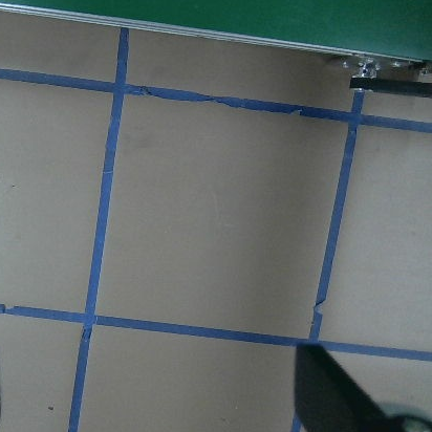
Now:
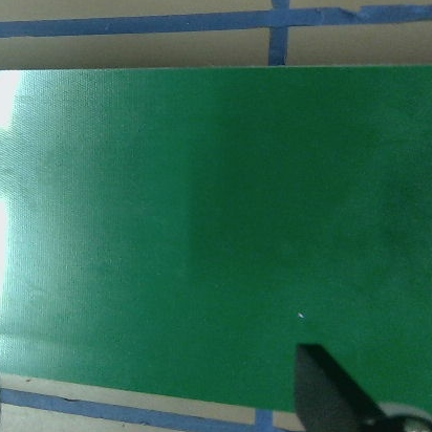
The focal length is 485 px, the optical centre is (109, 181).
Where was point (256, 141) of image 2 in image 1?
out of view
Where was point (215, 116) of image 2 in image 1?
out of view
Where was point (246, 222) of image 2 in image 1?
out of view
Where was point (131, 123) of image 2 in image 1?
out of view
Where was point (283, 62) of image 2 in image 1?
out of view
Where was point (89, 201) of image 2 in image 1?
out of view
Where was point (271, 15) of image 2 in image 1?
out of view
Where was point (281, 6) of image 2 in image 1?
out of view
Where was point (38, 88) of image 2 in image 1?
out of view
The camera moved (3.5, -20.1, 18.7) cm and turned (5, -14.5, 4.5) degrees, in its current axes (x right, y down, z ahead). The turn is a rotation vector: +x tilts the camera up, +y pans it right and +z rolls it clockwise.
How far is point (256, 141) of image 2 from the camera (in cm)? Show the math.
Match in image 1: out of view, so can't triangulate
Estimated depth ≈ 21.5 cm
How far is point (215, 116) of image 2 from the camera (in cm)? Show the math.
Match in image 1: out of view, so can't triangulate
Estimated depth ≈ 21.9 cm
